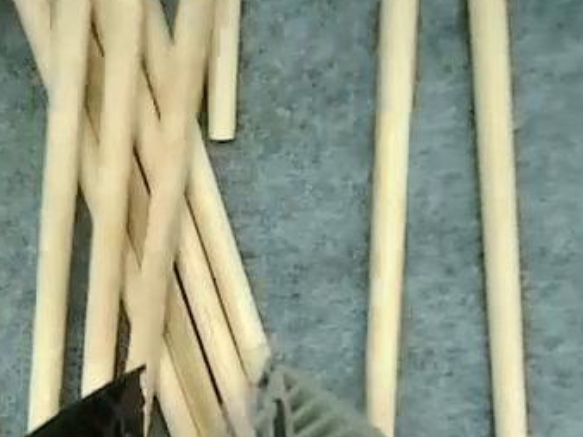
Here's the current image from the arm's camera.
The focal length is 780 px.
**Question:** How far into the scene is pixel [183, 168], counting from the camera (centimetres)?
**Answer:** 13.3 cm

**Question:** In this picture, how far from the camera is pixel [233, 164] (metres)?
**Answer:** 0.135 m

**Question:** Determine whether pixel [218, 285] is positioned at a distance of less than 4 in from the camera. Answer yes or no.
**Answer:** no

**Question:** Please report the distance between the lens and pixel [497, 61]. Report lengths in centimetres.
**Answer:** 13.1 cm

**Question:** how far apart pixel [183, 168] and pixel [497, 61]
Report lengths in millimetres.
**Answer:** 53 mm

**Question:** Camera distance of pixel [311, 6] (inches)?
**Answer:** 5.0 in

